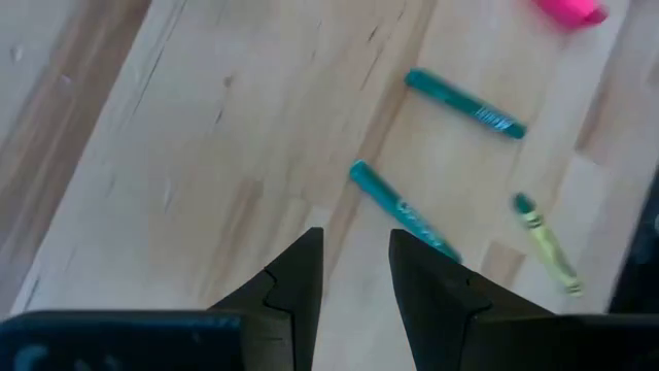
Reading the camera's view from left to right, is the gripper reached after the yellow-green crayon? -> No.
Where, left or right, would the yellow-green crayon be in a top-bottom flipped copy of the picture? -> Right.
